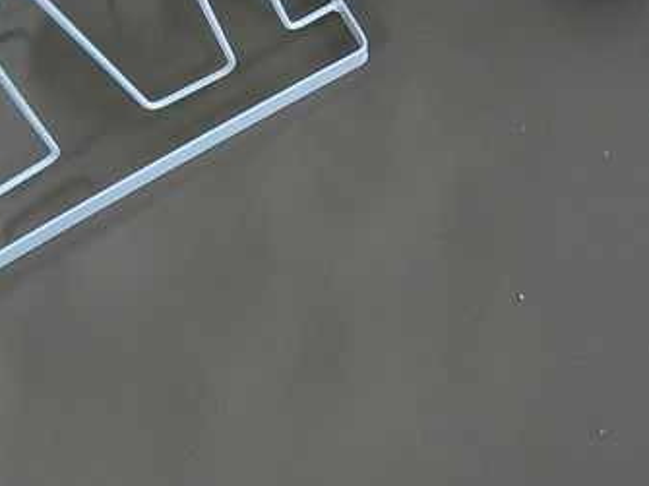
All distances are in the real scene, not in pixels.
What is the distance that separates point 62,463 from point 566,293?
22.6 centimetres

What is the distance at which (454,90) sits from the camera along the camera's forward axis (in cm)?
41.3

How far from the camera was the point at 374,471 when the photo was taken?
1.245 feet

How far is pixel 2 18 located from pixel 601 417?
1.071ft

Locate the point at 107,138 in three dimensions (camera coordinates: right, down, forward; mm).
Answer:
(-97, -47, 417)

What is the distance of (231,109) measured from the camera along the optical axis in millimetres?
417

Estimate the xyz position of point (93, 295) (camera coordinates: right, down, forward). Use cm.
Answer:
(-10.0, 2.3, 40.3)

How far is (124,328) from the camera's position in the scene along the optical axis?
399 millimetres

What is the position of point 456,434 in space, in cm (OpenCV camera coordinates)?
(5.6, 8.2, 38.0)

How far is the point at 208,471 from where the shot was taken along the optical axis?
0.38 metres

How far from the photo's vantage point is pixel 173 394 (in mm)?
391

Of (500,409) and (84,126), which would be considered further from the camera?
(84,126)

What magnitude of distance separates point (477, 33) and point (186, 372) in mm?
203

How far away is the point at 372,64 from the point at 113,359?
0.17 meters

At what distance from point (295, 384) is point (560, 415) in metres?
0.11

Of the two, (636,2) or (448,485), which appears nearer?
(448,485)

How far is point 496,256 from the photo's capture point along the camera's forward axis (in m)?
0.40

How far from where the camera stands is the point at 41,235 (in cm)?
40.5

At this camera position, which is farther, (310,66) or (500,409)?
(310,66)

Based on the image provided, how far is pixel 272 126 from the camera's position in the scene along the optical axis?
0.41 meters

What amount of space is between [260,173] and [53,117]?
98 millimetres
